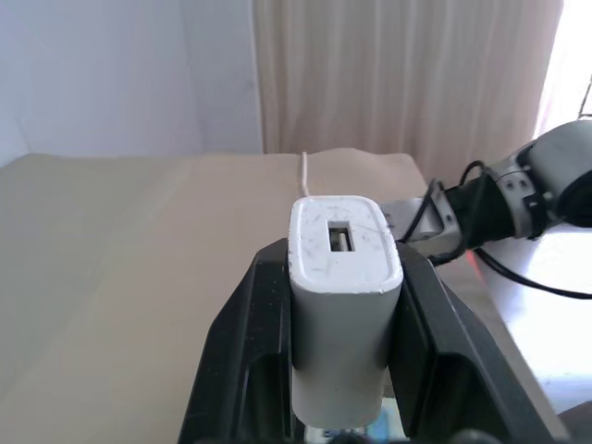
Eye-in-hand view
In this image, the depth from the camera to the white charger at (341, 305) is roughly 6.8 centimeters.
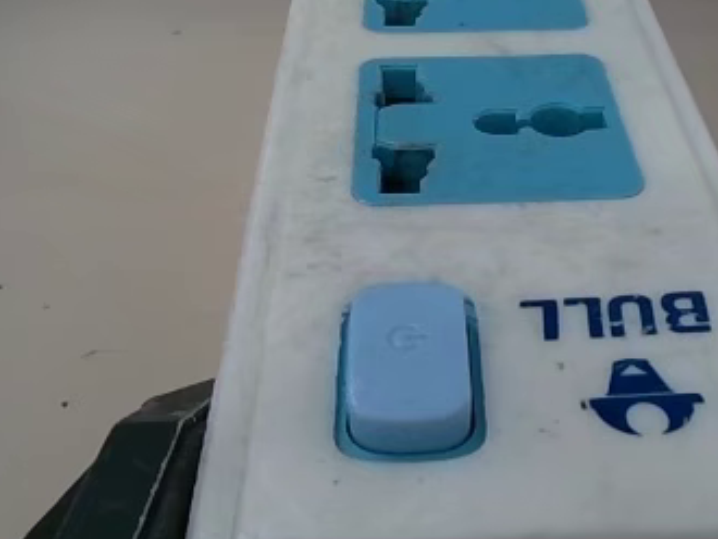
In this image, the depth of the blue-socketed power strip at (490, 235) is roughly 8.7 centimeters.
